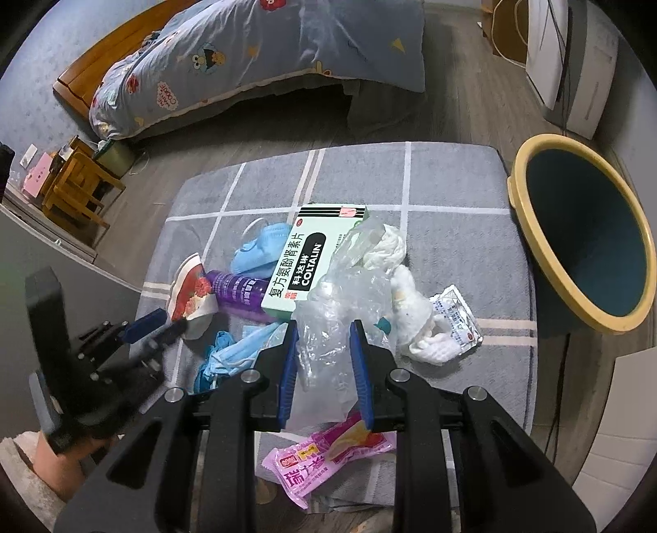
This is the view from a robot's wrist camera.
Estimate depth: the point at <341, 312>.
Somewhere near 12.0 cm.
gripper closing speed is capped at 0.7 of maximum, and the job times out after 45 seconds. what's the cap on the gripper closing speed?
0.7 of maximum
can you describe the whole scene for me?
a pile of mixed litter sits on a grey cloth with white lines, including a white and green box, a purple item, clear plastic, crumpled blue material and a pink wrapper. an open bin with a yellow rim stands to the right, and a bed with patterned grey-blue bedding is at the back. black gripper arms reach in from the bottom and the left.
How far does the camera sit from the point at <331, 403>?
11.3 cm or so.
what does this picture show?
black robot grippers reaching toward a heap of rubbish on a grey cloth in a bedroom, with an open bin off to the right.
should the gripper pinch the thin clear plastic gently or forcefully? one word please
gently
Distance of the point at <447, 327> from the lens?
Roughly 18.0 cm.
